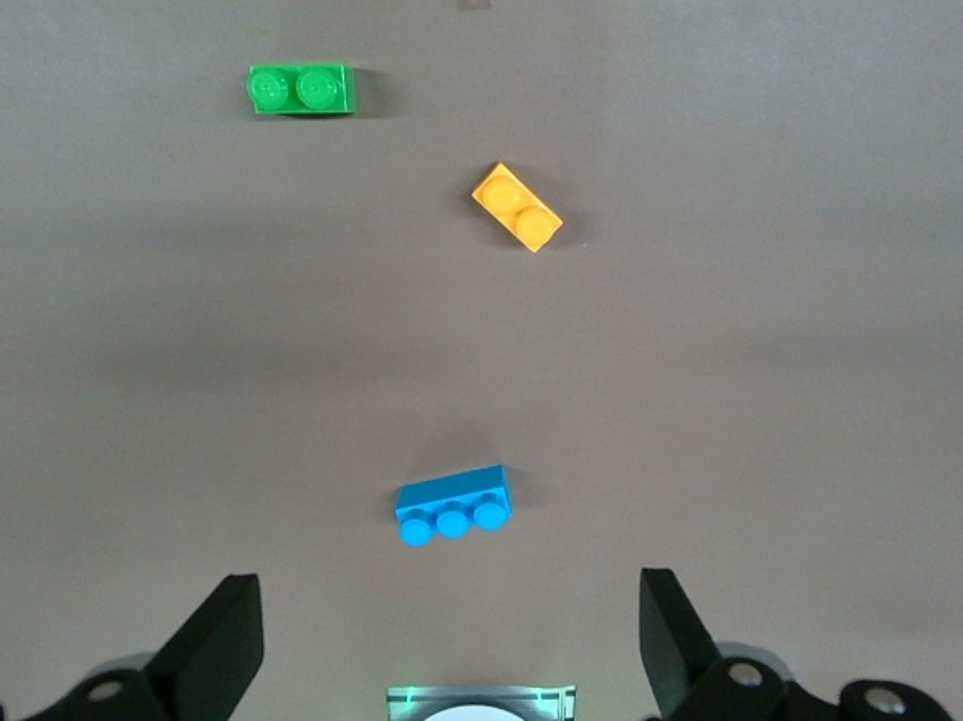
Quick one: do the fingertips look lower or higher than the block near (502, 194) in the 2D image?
Lower
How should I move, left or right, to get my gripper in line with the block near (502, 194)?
Right
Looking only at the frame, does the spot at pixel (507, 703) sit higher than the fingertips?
No
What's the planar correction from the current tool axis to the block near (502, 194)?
Right by 1.5 centimeters / up by 14.0 centimeters
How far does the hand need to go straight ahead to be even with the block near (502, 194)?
About 29.9 centimeters
